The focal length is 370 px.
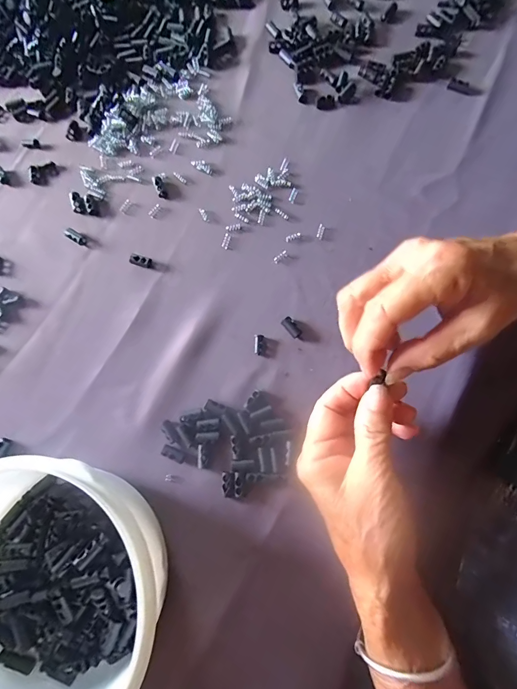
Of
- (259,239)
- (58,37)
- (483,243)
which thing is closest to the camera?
(483,243)

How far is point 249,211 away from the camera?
332 millimetres

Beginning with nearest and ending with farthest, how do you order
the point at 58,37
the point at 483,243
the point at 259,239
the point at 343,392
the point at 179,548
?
1. the point at 483,243
2. the point at 343,392
3. the point at 179,548
4. the point at 259,239
5. the point at 58,37

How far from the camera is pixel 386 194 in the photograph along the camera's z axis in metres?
0.33

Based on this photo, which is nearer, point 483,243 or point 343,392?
point 483,243

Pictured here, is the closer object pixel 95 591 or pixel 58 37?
pixel 95 591

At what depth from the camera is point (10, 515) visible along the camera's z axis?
27.6cm

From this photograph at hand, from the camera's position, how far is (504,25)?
0.36 meters

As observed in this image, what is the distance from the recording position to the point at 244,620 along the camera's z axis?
26.2cm

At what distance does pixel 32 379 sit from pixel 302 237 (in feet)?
0.86

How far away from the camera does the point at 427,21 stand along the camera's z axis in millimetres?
362

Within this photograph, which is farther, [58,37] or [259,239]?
[58,37]

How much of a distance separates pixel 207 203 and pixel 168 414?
0.19 metres

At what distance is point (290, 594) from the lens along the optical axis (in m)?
0.26

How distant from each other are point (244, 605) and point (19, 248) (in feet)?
1.16

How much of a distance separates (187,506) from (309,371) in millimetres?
140

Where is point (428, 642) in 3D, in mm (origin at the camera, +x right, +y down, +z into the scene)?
(102, 179, 220)

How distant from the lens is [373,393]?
223mm

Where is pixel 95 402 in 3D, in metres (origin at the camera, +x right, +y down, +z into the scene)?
(-0.134, 0.048, 0.301)

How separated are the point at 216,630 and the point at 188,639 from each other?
0.067 feet

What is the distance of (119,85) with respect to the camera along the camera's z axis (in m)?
0.36

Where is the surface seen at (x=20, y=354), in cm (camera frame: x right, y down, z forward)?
(-20.5, 0.8, 31.6)

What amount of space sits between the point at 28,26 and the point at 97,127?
12.9 cm
